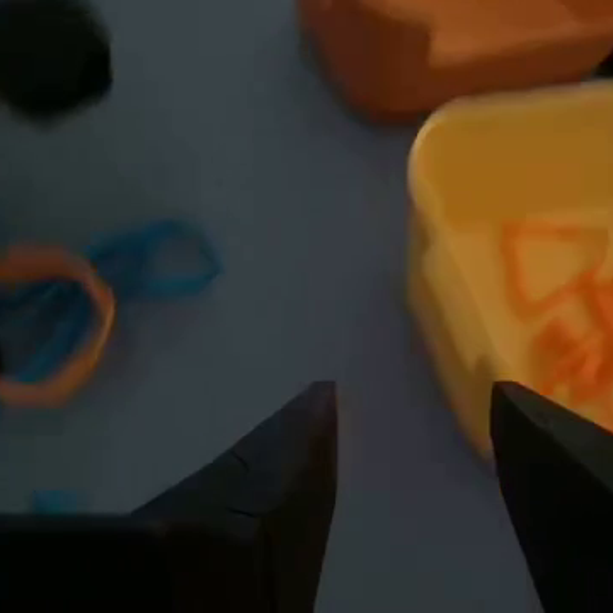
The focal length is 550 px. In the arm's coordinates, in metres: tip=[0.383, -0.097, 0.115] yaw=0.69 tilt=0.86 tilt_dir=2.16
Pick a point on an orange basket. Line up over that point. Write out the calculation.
Orange basket: at (418, 51)
Going straight down, the gripper lands at: (356, 504)
Offset right in the image ≈ 0.021 m
Offset up in the image ≈ 0.197 m
Image right, in the arm's axes = (cos(yaw), sin(yaw)) = (cos(0.69), sin(0.69)) = (0.771, 0.637)
Image up, in the arm's axes = (-sin(yaw), cos(yaw)) = (-0.637, 0.771)
Move = offset right · image right + offset up · image up = 0.021 · (0.771, 0.637) + 0.197 · (-0.637, 0.771) = (-0.109, 0.165) m
New position = tip + move = (0.383, -0.097) + (-0.109, 0.165) = (0.274, 0.068) m
Length of the move = √((-0.109)² + 0.165²) = 0.198 m
Lined up already (within 0.02 m)? 0.198 ≥ 0.02, so no
